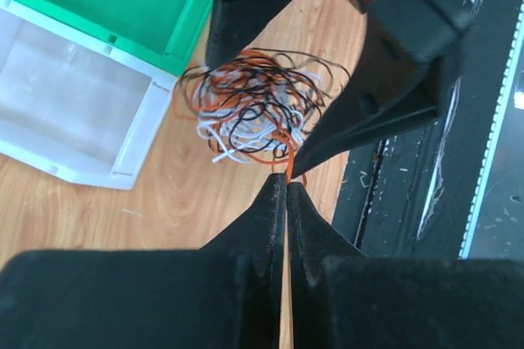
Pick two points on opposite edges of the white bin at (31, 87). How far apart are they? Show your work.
Real size ≈ 11.8 cm
Edge pixels: (14, 158), (72, 29)
Size in the image = √((72 − 14)² + (158 − 29)²) = 141 px
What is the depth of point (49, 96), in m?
0.41
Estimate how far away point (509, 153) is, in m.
0.46
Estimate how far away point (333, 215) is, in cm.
45.0
